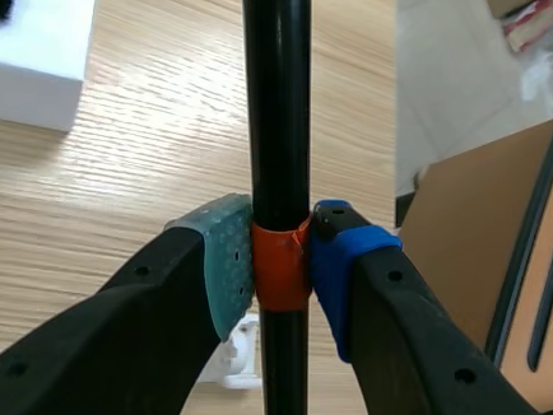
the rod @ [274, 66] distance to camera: 9.5 centimeters.
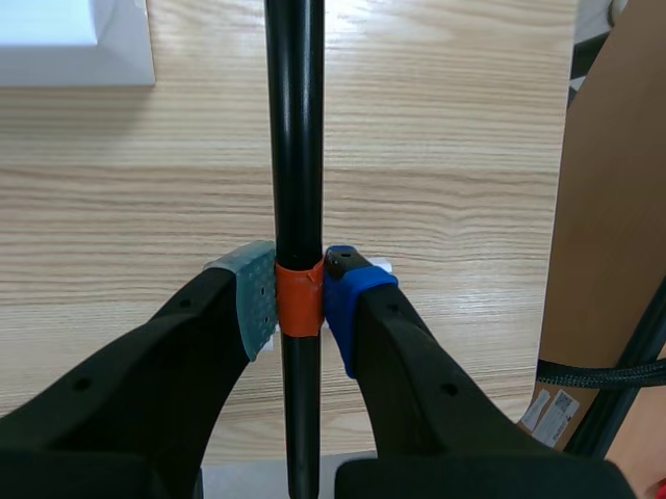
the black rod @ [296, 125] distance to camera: 9.3 centimeters.
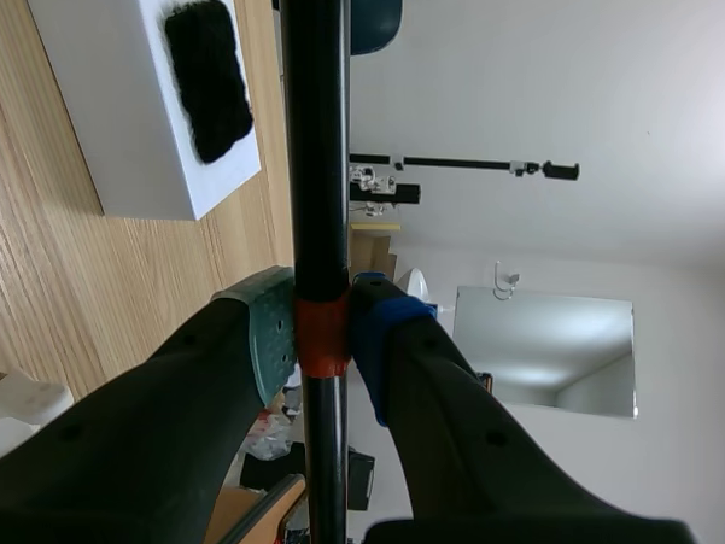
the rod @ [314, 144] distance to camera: 9.4 centimeters.
